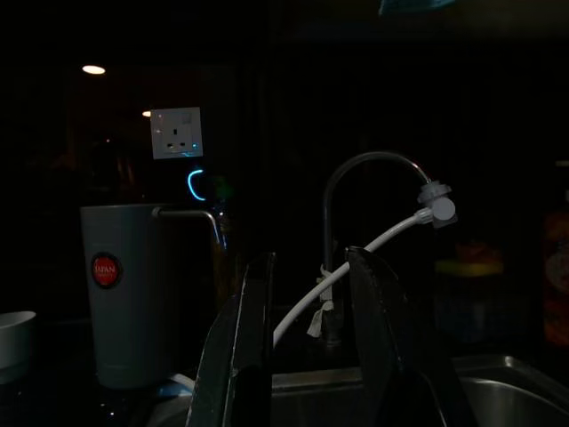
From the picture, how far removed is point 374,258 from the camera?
0.099 meters

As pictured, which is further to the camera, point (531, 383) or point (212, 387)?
point (531, 383)

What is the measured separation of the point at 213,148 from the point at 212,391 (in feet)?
1.794

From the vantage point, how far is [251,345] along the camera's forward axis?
69 mm

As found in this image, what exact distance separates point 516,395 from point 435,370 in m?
0.574

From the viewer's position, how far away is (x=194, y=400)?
6.3 centimetres

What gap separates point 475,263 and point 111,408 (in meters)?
0.551

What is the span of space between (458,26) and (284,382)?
586mm

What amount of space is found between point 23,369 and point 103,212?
0.291 m

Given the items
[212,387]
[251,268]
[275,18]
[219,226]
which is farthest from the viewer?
[275,18]

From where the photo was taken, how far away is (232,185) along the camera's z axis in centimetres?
59.1

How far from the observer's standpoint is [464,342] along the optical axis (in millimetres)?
567

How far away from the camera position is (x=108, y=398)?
45.5 centimetres

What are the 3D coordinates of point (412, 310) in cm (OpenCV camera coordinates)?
(2.8, 2.2, 7.9)

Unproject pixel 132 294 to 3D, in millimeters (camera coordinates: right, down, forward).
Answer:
(-191, 109, 454)

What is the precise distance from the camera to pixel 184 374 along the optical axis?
1.619 ft

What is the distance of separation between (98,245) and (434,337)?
455 millimetres

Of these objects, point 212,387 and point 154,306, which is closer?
point 212,387

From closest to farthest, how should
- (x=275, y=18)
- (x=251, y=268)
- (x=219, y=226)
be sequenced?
(x=251, y=268)
(x=219, y=226)
(x=275, y=18)

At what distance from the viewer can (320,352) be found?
0.553 metres

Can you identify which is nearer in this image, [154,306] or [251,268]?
[251,268]

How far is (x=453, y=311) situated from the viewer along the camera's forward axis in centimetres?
58.4

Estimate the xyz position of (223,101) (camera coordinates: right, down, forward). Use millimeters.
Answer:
(-98, -172, 582)
